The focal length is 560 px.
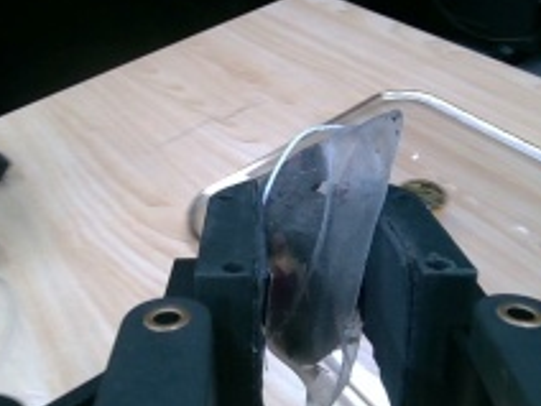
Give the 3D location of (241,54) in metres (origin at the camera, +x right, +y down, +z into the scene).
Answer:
(-0.031, -0.154, 0.571)

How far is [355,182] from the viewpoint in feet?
0.30

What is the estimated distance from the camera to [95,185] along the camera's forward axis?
17.22 inches

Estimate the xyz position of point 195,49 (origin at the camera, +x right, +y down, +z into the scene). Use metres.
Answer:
(-0.081, -0.164, 0.589)

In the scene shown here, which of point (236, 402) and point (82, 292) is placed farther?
point (82, 292)

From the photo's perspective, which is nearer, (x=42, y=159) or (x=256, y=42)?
(x=42, y=159)

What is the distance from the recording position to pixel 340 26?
598 mm

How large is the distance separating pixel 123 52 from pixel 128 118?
0.87 metres

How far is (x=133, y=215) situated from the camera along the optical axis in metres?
0.41

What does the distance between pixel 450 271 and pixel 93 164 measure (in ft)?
1.38

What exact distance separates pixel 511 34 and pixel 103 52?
1.15 meters

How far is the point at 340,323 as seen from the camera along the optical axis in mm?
95

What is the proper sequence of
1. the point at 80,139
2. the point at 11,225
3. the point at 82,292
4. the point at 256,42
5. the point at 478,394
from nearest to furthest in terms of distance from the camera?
1. the point at 478,394
2. the point at 82,292
3. the point at 11,225
4. the point at 80,139
5. the point at 256,42

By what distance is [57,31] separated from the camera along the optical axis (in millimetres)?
1153

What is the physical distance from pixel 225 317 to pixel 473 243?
31.8 centimetres

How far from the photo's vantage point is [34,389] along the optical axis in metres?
0.31

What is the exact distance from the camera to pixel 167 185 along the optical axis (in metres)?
0.43

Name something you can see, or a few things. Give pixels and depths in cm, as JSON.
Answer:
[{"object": "translucent tea bag", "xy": [322, 246], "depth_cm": 9.3}]
